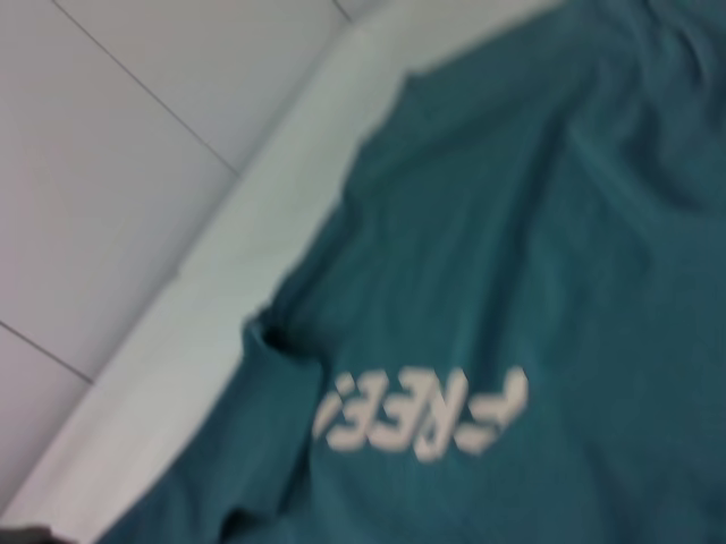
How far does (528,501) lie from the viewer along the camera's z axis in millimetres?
306

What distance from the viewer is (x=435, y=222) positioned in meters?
0.55

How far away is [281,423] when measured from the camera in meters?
0.49

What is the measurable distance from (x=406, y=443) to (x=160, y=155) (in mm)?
754

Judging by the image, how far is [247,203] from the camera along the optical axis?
957 millimetres

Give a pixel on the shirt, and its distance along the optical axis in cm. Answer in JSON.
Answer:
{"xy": [567, 204], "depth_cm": 43.8}

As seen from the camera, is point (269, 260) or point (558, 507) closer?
point (558, 507)

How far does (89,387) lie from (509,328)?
718 mm

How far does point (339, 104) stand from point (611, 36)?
48.0cm

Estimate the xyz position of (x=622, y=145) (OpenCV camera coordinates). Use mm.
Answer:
(159, -82, 436)

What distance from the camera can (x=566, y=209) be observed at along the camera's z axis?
43.6 centimetres

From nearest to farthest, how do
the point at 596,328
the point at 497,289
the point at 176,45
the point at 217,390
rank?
the point at 596,328 < the point at 497,289 < the point at 217,390 < the point at 176,45

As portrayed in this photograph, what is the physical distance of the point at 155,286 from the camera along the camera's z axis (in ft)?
3.27

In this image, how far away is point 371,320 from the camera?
512mm

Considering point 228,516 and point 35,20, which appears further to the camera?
point 35,20

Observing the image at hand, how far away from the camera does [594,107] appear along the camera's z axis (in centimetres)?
49.7

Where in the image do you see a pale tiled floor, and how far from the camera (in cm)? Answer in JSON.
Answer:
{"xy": [103, 170], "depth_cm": 95.9}

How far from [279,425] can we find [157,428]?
0.23 metres

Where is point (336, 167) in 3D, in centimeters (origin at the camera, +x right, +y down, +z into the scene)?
(-3.9, -12.7, 80.7)
